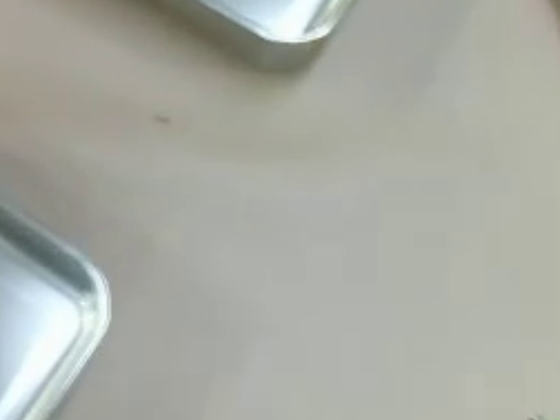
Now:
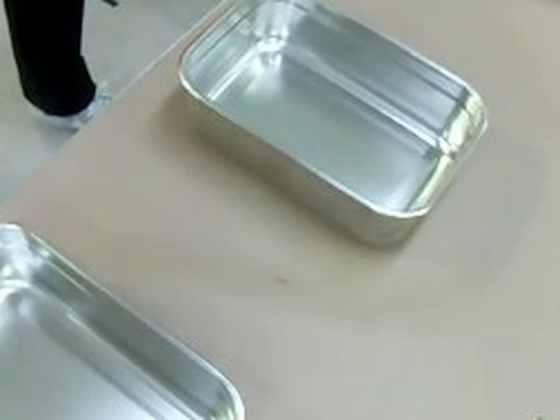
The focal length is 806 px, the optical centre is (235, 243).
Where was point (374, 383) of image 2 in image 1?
[274, 233]
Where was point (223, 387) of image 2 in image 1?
[87, 270]
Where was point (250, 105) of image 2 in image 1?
out of view
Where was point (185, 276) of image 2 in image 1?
[52, 122]
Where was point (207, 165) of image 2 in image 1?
out of view
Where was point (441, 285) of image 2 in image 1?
[353, 111]
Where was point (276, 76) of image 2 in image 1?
out of view
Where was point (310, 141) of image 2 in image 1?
out of view
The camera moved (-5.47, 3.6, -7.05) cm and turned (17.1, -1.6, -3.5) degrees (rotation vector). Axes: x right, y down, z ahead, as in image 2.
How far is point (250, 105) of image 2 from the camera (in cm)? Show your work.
In image 1: out of view, so can't triangulate
Depth by eye ≈ 55.4 cm
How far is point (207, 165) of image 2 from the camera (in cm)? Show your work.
In image 1: out of view, so can't triangulate
Depth by eye ≈ 52.7 cm
